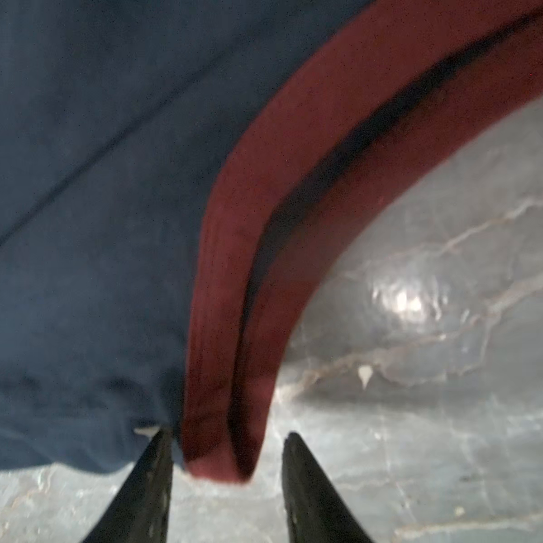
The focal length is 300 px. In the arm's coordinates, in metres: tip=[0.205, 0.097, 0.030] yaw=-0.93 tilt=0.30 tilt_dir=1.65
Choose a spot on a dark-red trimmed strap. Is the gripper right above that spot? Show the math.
Dark-red trimmed strap: at (230, 400)
Spot straight below the gripper: (235, 412)
Error right in the picture ≈ -0.002 m
Error up in the picture ≈ 0.004 m
Picture right, in the arm's axes = (cos(yaw), sin(yaw)) = (cos(-0.93), sin(-0.93)) = (0.598, -0.802)
Picture up, in the arm's axes = (-sin(yaw), cos(yaw)) = (0.802, 0.598)
Move = error right × picture right + error up × picture up = -0.002 × (0.598, -0.802) + 0.004 × (0.802, 0.598) = (0.002, 0.004) m
Goal = tip + move = (0.205, 0.097) + (0.002, 0.004) = (0.207, 0.101) m
Length of the move = √(0.002² + 0.004²) = 0.004 m
Lined up (within 0.02 m)? 0.004 < 0.02, so yes
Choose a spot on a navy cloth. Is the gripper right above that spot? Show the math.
Navy cloth: at (25, 134)
Spot straight below the gripper: (235, 412)
Error right in the picture ≈ -0.061 m
Error up in the picture ≈ 0.085 m
Picture right, in the arm's axes = (cos(yaw), sin(yaw)) = (cos(-0.93), sin(-0.93)) = (0.598, -0.802)
Picture up, in the arm's axes = (-sin(yaw), cos(yaw)) = (0.802, 0.598)
Move = error right × picture right + error up × picture up = -0.061 × (0.598, -0.802) + 0.085 × (0.802, 0.598) = (0.032, 0.100) m
Goal = tip + move = (0.205, 0.097) + (0.032, 0.100) = (0.237, 0.197) m
Length of the move = √(0.032² + 0.100²) = 0.105 m
Lined up (within 0.02 m)? 0.105 ≥ 0.02, so no
